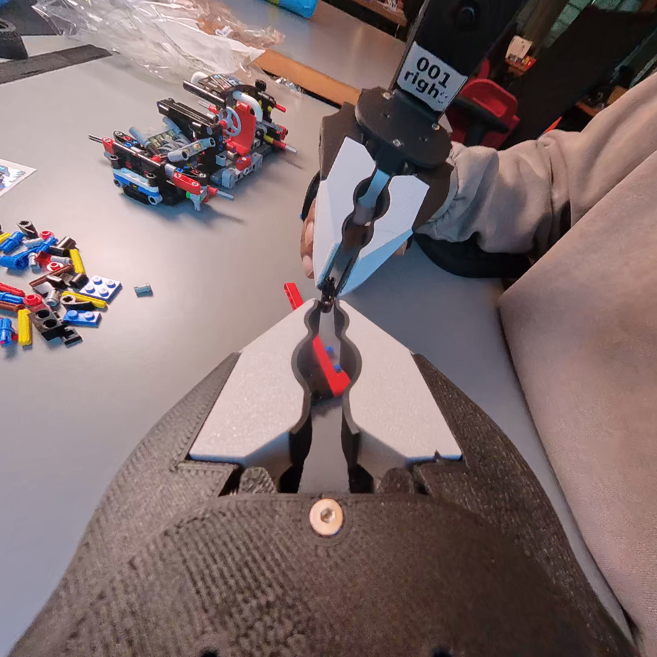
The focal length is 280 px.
Estimate the distance between the camera and the point at (77, 65). 33.7 cm
The point at (347, 127) — depth? 18.0 cm
How much greater is the camera distance to the point at (263, 222) than to the point at (475, 22)? 13.4 cm
Between the point at (77, 65) and the point at (528, 226), how far is it? 57.2 cm
How do the point at (158, 327) and the point at (528, 226) compare, which is closer to the camera? The point at (158, 327)
